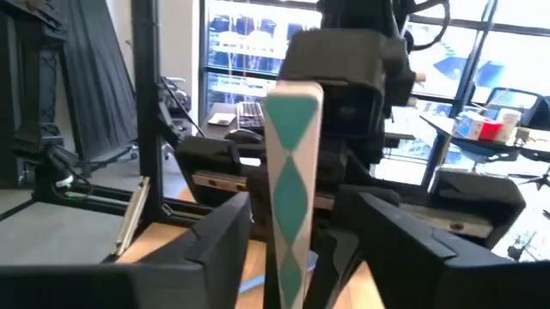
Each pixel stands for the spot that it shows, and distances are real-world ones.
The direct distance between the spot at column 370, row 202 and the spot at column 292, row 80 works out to 6.4 centimetres.
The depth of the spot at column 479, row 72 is 321.2 centimetres.
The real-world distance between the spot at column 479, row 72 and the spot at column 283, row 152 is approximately 401.4 centimetres.
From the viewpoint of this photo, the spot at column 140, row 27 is 46.5 centimetres away.
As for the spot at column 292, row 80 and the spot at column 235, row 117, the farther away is the spot at column 235, row 117.
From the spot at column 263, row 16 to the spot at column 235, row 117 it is 256.2 centimetres.
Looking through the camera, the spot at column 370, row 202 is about 9.2 centimetres away.
